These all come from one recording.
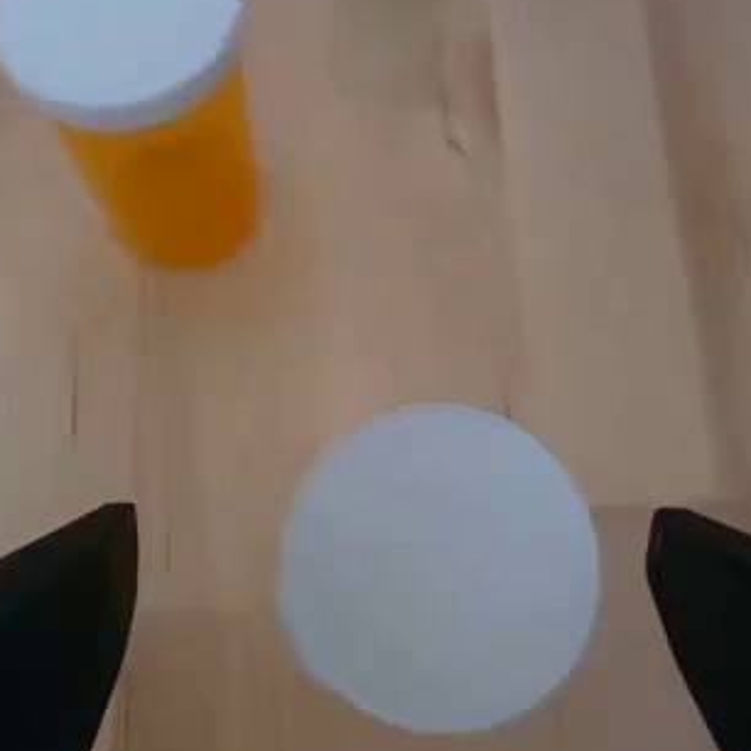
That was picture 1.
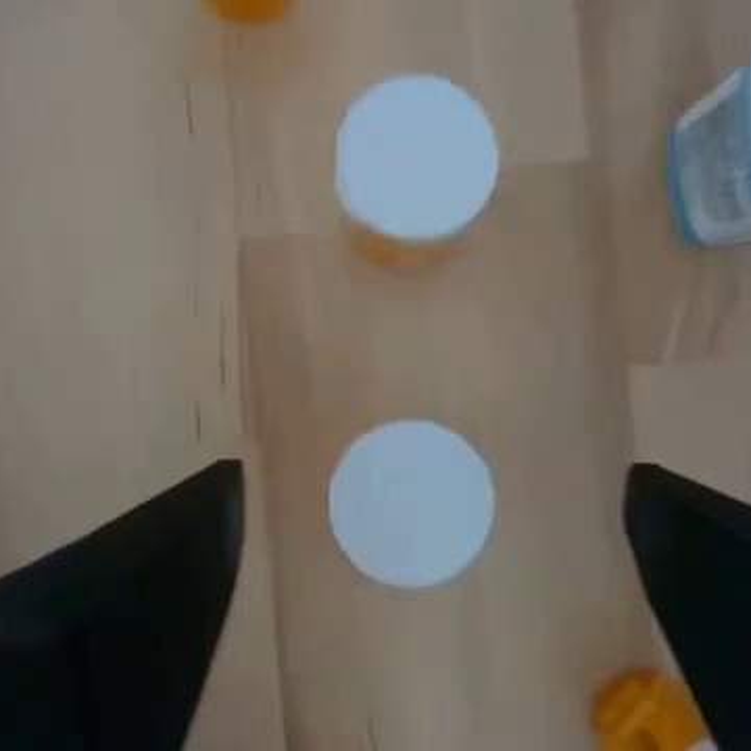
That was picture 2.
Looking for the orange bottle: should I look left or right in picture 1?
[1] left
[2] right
1

